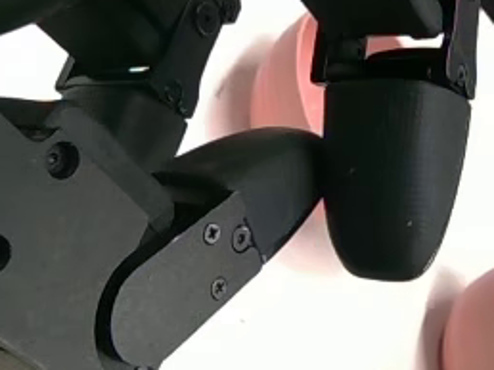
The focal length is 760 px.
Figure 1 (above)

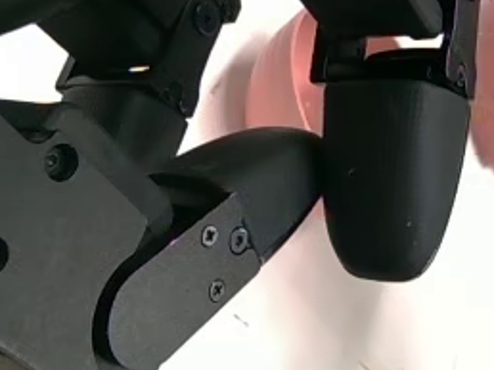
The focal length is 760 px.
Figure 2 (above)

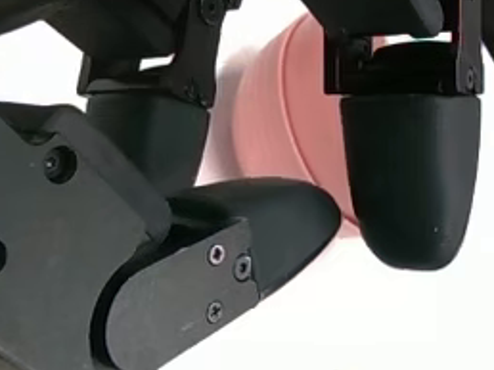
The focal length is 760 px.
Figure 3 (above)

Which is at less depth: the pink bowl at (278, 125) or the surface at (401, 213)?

Going with the surface at (401, 213).

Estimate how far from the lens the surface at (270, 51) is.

It's about 34.2 cm away.

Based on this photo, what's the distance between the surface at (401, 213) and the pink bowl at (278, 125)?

Around 19.0 cm, point to point.

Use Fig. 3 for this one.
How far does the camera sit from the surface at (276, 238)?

Somewhere near 12.6 cm.

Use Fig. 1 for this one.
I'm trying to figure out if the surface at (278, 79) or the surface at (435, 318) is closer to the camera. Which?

The surface at (278, 79) is closer to the camera.

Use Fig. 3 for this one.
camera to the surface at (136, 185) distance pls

It's 10.1 cm away.

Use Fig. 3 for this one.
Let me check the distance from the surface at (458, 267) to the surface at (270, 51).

26.2 cm or so.

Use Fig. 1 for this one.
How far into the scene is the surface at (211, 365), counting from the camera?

Around 31.9 cm.

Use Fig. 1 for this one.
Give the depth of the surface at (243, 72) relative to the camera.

The depth is 38.3 cm.

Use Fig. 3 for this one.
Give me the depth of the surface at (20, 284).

Roughly 8.9 cm from the viewpoint.

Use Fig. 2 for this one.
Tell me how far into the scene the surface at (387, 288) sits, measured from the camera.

I'd say 42.8 cm.

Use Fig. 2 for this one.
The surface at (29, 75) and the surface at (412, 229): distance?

I get 19.8 cm.

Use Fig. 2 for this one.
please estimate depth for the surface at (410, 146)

I'd estimate 13.3 cm.

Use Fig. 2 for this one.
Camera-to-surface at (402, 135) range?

Looks like 13.2 cm.

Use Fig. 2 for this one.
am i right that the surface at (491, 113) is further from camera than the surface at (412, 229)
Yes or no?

Yes.

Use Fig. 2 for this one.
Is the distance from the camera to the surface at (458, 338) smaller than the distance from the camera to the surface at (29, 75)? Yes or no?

No.

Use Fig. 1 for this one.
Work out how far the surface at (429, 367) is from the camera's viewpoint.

Roughly 43.3 cm.

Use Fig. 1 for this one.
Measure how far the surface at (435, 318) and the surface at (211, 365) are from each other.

That's roughly 18.3 cm.

